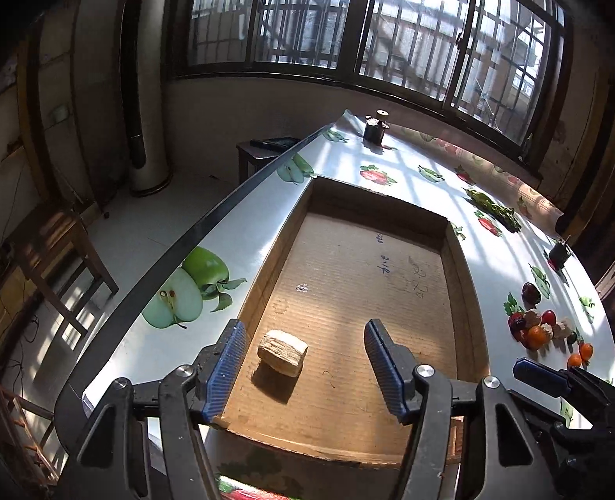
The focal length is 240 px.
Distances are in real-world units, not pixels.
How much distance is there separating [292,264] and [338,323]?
77 mm

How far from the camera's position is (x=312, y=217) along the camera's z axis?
11.95 inches

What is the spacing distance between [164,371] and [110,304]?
1183mm

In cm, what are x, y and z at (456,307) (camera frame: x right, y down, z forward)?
(16.4, 6.1, 22.1)

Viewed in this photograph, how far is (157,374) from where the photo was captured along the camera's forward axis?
135 mm

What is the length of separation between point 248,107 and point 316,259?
4.699ft

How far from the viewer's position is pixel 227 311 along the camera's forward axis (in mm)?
192

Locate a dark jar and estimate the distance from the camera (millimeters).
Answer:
[376,127], 580 millimeters

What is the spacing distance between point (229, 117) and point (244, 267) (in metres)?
1.517

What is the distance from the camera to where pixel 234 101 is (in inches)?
50.31

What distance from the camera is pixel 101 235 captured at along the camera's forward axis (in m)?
1.191

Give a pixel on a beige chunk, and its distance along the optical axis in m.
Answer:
[282, 352], 0.148 m

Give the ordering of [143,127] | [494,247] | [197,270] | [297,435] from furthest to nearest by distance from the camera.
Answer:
1. [143,127]
2. [494,247]
3. [197,270]
4. [297,435]

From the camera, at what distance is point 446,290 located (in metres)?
0.249

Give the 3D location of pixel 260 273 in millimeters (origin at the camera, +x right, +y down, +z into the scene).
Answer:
(-37, 18, 184)

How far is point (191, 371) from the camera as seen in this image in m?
0.070

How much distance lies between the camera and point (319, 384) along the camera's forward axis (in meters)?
0.159

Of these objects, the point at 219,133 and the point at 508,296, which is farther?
the point at 219,133

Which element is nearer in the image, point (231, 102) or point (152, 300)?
point (152, 300)

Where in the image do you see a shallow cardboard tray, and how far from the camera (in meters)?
(458, 270), 0.243 meters
